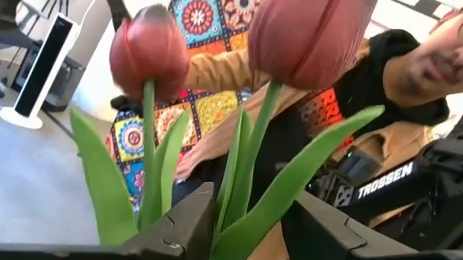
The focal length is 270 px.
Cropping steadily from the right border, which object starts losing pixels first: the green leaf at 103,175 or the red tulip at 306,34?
the red tulip

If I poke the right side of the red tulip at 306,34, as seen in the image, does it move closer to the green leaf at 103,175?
yes

